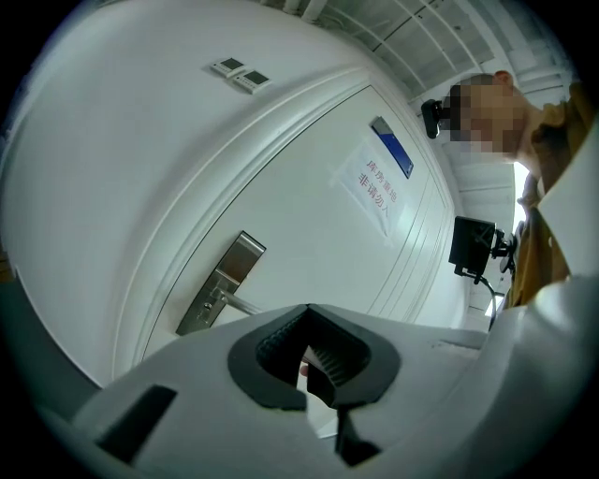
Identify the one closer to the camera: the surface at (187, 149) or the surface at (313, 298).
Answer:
the surface at (187, 149)
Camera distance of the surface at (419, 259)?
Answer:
roughly 59.5 cm
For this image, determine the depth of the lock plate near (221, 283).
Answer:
roughly 27.2 cm
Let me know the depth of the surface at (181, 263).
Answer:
roughly 26.2 cm
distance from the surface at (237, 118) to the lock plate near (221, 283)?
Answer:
roughly 39.1 cm
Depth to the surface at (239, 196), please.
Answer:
roughly 30.4 cm
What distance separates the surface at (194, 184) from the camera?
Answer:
roughly 24.8 cm
